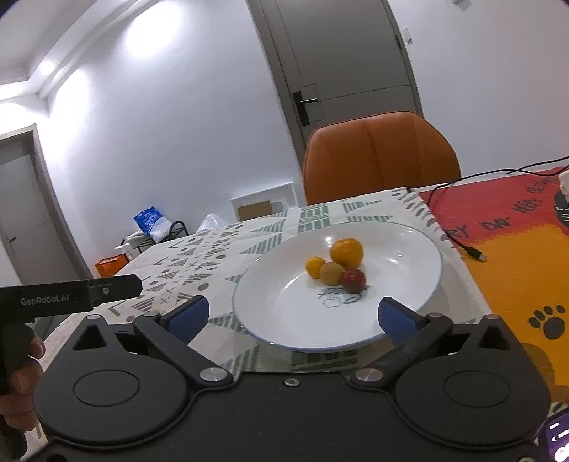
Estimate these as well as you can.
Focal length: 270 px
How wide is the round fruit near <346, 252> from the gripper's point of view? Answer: 37 millimetres
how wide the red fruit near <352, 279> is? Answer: 26 millimetres
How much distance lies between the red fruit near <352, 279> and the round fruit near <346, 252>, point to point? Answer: 42 millimetres
